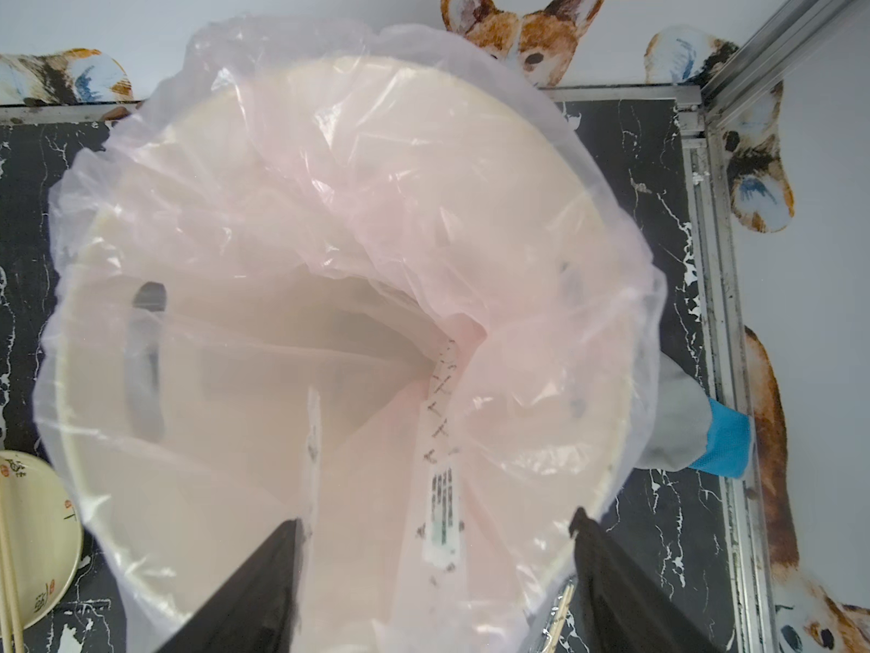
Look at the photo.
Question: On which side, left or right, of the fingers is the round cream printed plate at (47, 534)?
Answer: left

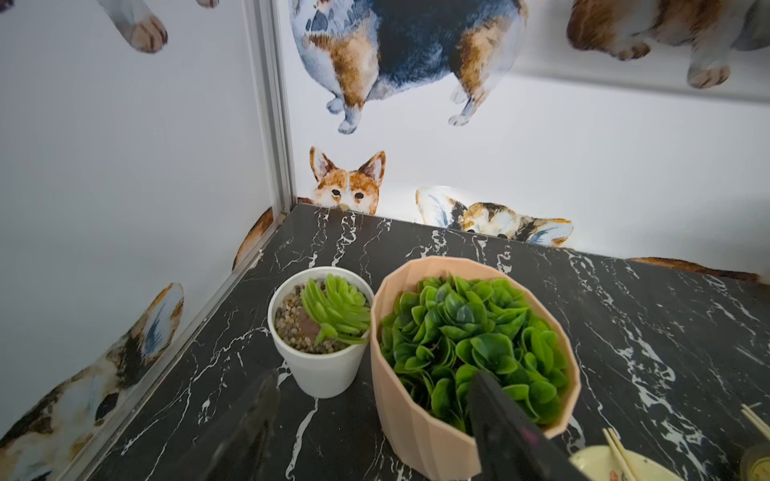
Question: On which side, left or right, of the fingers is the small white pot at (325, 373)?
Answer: left

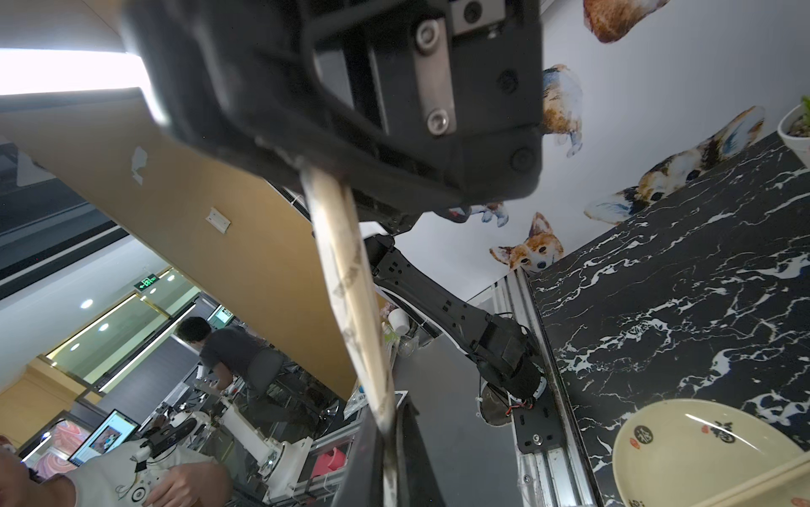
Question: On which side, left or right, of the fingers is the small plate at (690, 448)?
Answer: right

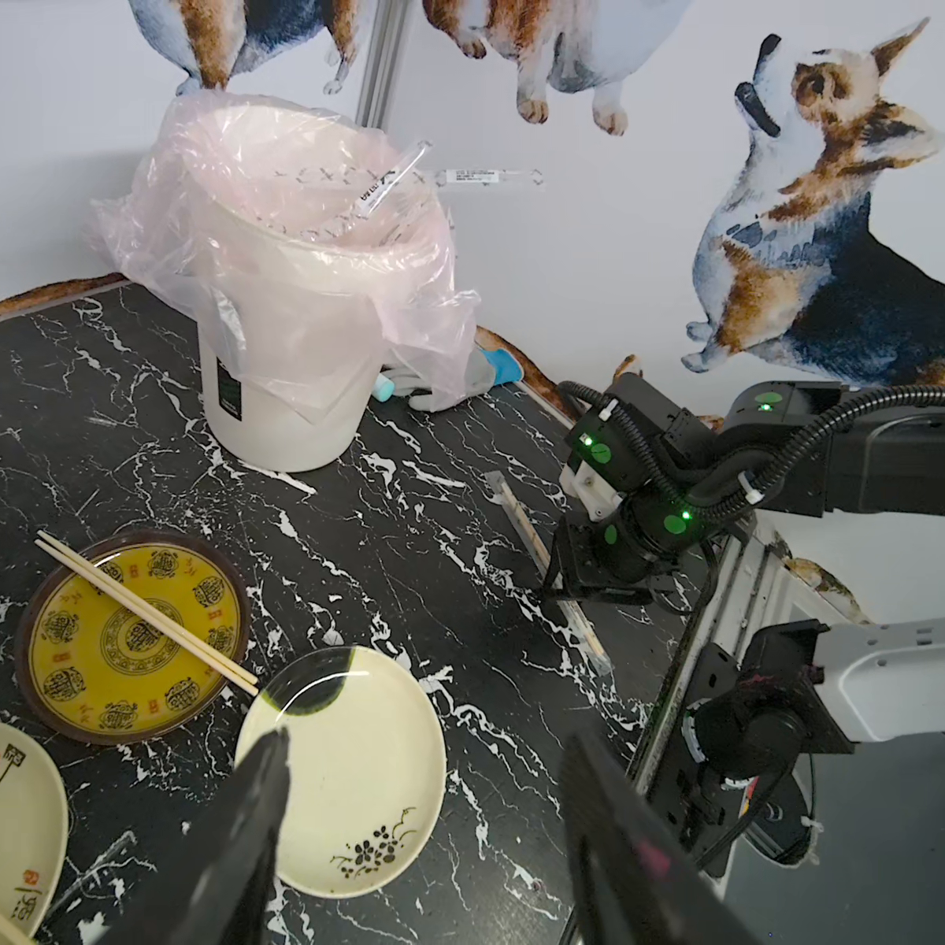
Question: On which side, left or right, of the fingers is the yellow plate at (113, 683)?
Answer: left

